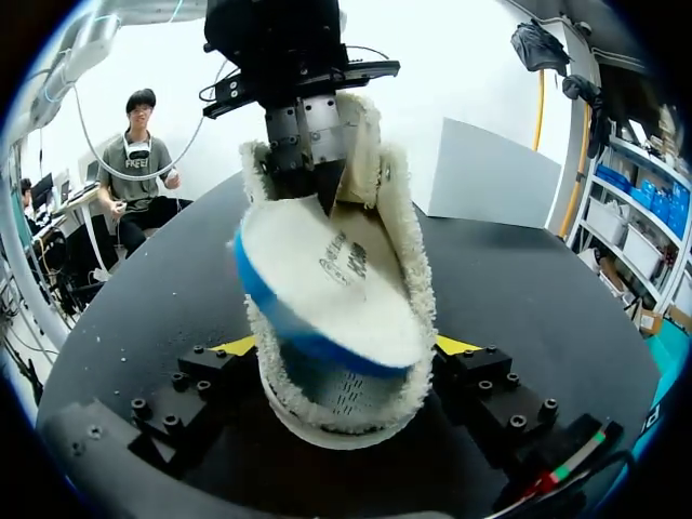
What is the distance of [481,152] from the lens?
0.251 metres

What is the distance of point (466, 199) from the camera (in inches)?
11.52

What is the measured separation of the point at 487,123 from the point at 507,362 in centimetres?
175.5

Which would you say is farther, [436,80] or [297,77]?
[436,80]

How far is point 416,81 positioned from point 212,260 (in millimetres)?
1544

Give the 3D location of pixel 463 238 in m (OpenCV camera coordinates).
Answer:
(0.144, -0.023, 0.256)

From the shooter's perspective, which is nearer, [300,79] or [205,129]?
[300,79]

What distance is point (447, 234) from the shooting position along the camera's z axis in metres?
0.262

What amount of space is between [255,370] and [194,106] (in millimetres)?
1755

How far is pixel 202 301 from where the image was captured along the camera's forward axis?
141mm

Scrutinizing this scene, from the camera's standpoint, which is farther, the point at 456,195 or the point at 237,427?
the point at 456,195

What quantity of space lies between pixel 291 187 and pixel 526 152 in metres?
0.356

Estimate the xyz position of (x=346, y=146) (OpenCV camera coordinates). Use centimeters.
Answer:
(0.0, -6.6, 12.5)

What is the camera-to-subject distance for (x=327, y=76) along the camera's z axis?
104 millimetres

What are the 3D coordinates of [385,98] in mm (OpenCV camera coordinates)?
(240, -996, 1170)

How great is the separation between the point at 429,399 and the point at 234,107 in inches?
8.31

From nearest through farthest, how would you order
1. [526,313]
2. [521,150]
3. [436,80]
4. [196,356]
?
[196,356] → [526,313] → [521,150] → [436,80]

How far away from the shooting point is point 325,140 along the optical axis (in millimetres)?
124

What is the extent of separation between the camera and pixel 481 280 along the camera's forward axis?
7.29 inches

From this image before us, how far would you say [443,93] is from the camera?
43.69 inches

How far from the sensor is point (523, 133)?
115.5 cm

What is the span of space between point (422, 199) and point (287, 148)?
0.244 meters

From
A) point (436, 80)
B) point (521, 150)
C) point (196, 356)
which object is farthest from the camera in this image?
point (436, 80)
